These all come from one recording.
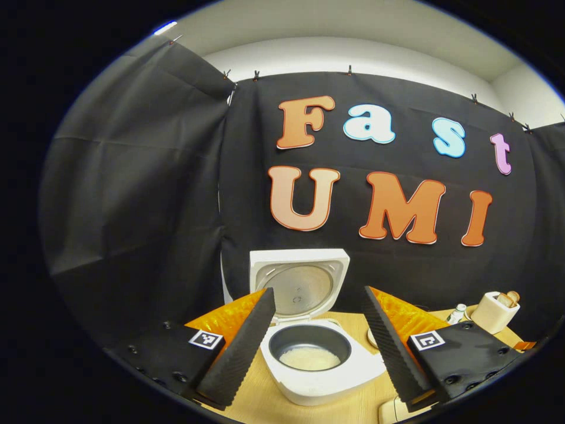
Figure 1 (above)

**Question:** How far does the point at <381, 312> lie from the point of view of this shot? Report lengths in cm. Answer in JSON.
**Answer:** {"answer_cm": 9.4}

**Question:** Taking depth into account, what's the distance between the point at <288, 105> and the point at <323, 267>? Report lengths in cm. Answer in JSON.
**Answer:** {"answer_cm": 89.7}

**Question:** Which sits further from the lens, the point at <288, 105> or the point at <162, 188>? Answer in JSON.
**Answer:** {"answer": "point at <288, 105>"}

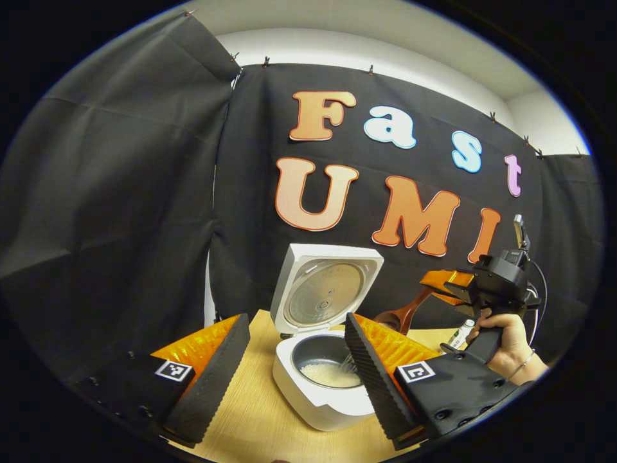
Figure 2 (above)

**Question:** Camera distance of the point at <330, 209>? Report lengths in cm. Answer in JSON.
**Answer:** {"answer_cm": 80.7}

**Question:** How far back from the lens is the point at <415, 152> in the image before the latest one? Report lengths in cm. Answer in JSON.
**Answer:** {"answer_cm": 62.6}

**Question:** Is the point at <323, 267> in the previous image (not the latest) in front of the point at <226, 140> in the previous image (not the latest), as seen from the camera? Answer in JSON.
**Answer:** {"answer": true}

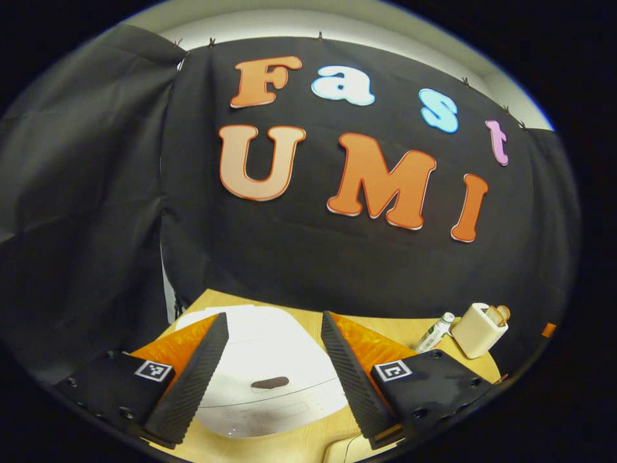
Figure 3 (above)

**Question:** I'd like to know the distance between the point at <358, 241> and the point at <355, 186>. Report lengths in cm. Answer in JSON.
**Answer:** {"answer_cm": 21.2}

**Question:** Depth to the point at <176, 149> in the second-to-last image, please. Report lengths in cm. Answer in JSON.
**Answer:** {"answer_cm": 54.9}

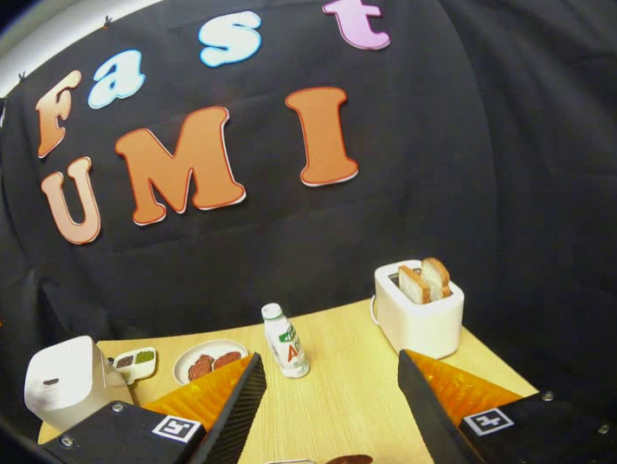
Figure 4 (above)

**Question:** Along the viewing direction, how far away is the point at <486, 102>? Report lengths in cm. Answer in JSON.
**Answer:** {"answer_cm": 67.0}

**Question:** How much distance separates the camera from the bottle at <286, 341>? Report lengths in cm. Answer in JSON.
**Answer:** {"answer_cm": 47.7}

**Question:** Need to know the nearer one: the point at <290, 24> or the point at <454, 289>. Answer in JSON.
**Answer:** {"answer": "point at <454, 289>"}

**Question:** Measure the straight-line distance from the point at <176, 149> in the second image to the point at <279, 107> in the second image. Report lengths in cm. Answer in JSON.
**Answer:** {"answer_cm": 52.3}

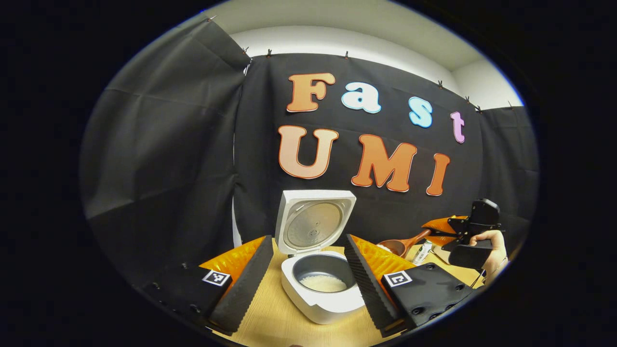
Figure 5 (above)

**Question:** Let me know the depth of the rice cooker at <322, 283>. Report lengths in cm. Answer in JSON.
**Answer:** {"answer_cm": 38.0}

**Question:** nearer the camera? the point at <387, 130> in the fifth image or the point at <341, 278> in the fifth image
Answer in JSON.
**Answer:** {"answer": "point at <341, 278> in the fifth image"}

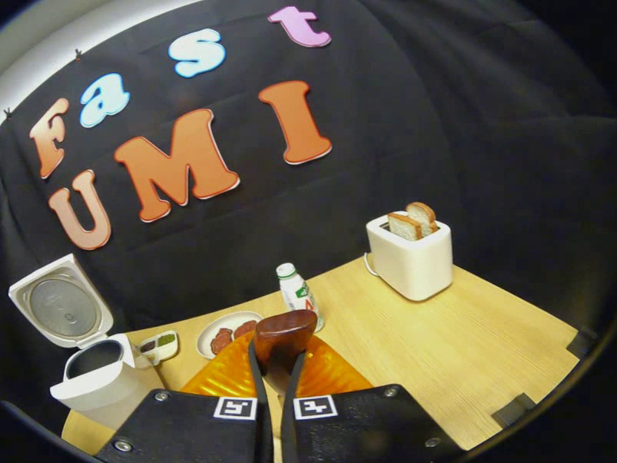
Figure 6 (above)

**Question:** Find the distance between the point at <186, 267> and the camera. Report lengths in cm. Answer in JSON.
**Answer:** {"answer_cm": 77.5}

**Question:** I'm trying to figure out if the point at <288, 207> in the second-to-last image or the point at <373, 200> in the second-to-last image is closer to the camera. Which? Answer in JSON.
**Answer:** {"answer": "point at <288, 207> in the second-to-last image"}

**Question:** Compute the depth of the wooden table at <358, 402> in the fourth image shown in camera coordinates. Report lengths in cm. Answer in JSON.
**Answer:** {"answer_cm": 40.4}

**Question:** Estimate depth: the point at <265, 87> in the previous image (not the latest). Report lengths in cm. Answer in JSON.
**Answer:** {"answer_cm": 84.7}

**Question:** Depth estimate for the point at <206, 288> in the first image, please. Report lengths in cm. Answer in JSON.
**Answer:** {"answer_cm": 85.3}

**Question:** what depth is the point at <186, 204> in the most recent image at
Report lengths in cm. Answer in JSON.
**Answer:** {"answer_cm": 71.4}

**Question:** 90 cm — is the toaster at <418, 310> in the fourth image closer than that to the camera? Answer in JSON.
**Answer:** {"answer": true}

